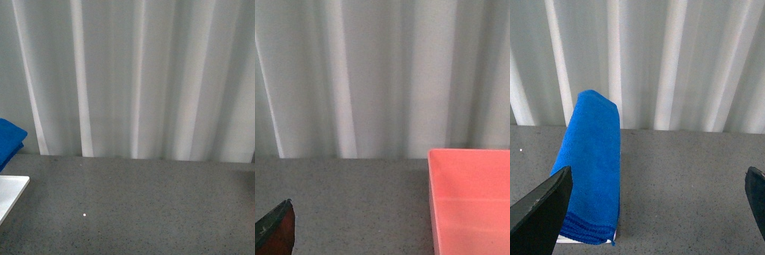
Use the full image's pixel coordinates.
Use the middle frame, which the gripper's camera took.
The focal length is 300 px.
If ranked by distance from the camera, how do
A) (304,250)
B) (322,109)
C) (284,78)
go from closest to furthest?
(304,250) < (284,78) < (322,109)

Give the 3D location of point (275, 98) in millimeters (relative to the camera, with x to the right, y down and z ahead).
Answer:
(-218, -59, 616)

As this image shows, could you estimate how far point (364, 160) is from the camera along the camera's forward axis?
682 mm

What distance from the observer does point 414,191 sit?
0.573m

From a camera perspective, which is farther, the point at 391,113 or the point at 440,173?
the point at 391,113

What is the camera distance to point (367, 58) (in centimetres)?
58.1

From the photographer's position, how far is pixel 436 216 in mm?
371

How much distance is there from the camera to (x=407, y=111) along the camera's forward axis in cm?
64.0

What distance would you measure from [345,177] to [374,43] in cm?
27.6

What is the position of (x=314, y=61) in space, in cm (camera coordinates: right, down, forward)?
(-13.9, -13.5, 61.5)

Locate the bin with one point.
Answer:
(507, 241)

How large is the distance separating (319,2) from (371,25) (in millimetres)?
104

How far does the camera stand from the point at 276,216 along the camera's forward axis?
0.284 feet

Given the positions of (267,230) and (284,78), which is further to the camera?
(284,78)

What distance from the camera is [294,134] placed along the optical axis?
0.672 meters

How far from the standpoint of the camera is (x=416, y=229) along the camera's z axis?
48.3 centimetres

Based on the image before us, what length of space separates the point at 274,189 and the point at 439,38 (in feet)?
1.407

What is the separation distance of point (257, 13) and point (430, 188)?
42.4 centimetres
